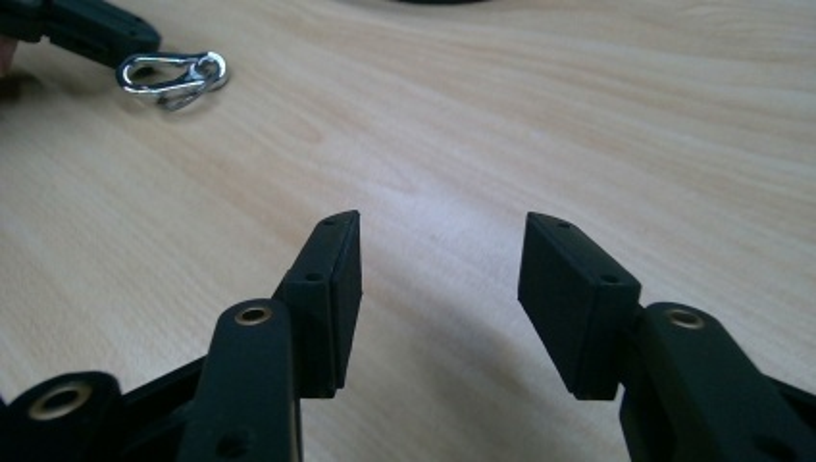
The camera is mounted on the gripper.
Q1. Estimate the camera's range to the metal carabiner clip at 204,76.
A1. About 0.198 metres

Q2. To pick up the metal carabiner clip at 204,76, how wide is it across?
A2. About 0.028 metres

